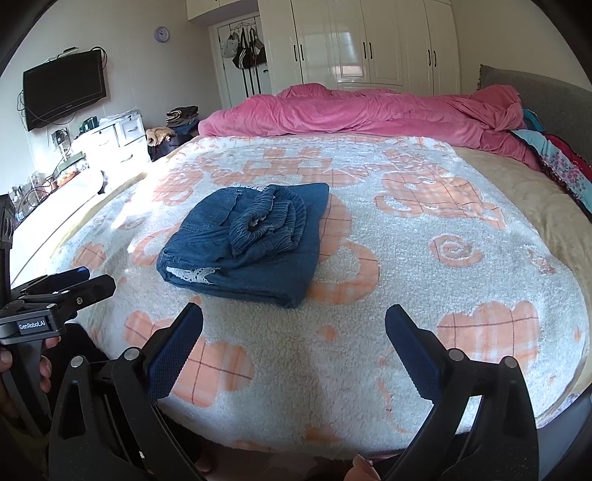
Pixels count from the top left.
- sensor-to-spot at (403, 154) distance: 0.515 m
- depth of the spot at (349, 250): 0.265 m
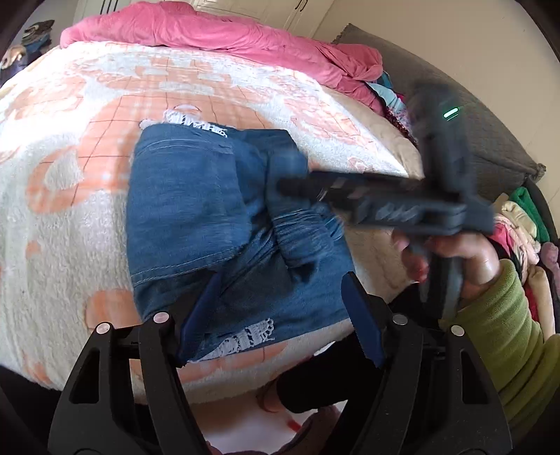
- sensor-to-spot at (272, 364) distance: 0.149 m
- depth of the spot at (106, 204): 0.139 m
